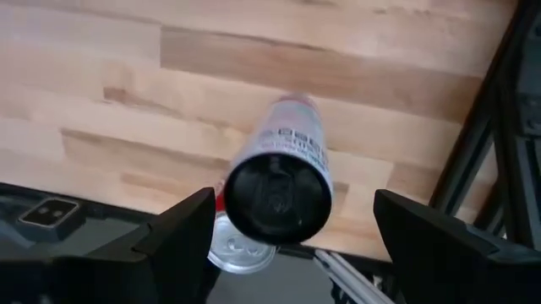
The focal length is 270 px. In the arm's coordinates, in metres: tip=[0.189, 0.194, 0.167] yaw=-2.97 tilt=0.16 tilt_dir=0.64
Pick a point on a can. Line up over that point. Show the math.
Can: pixel (283, 172)
Going straight down, the gripper lands at: (306, 168)
Offset right in the picture ≈ -0.012 m
Offset up in the picture ≈ -0.003 m
Picture right, in the arm's axes = (cos(yaw), sin(yaw)) = (cos(-2.97), sin(-2.97)) = (-0.985, -0.171)
Picture up, in the arm's axes = (-sin(yaw), cos(yaw)) = (0.171, -0.985)
Move = offset right × picture right + offset up × picture up = -0.012 × (-0.985, -0.171) + (-0.003) × (0.171, -0.985) = (0.011, 0.005) m
New position = tip + move = (0.189, 0.194) + (0.011, 0.005) = (0.200, 0.199) m
Distance to move = √(0.011² + 0.005²) = 0.012 m
Lined up to begin with (within 0.02 m)? 0.012 < 0.02, so yes
